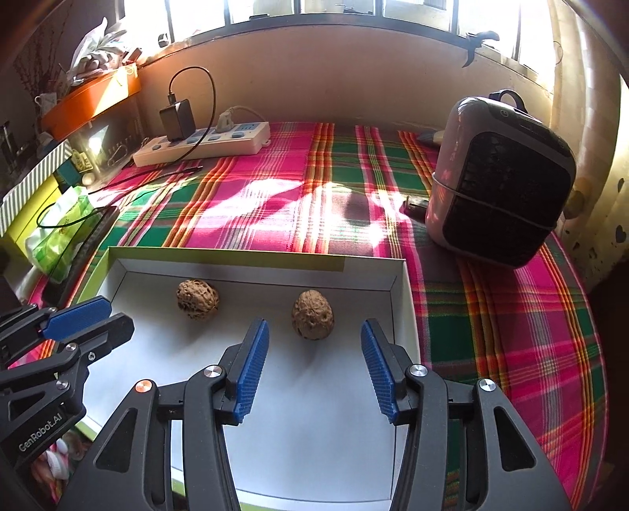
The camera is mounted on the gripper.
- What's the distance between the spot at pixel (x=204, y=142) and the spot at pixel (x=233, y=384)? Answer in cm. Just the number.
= 34.7
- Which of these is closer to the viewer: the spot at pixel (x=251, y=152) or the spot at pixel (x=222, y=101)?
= spot at pixel (x=251, y=152)
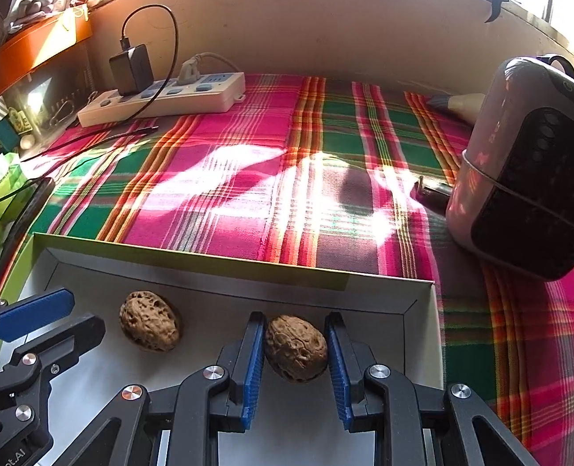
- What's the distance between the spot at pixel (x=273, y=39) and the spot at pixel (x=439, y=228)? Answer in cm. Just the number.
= 35.9
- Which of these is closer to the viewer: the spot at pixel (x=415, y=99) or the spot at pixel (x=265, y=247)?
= spot at pixel (x=265, y=247)
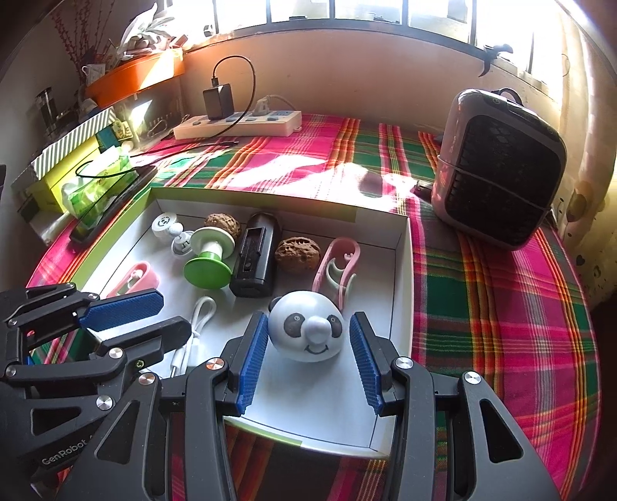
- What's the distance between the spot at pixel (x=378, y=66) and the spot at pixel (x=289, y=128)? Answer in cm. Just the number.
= 22.9
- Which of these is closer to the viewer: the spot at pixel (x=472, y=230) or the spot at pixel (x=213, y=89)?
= spot at pixel (x=472, y=230)
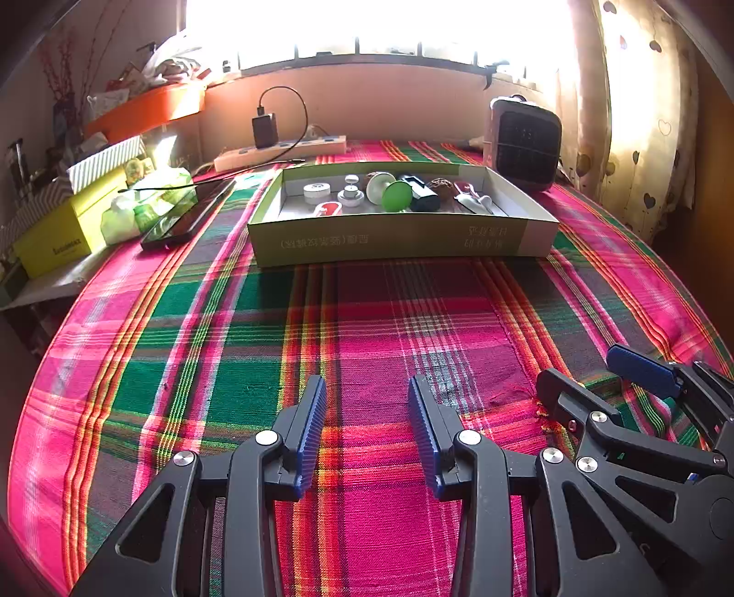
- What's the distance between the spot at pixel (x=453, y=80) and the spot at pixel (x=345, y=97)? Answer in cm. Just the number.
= 25.4
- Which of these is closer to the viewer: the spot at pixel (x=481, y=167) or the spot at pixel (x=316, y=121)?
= spot at pixel (x=481, y=167)
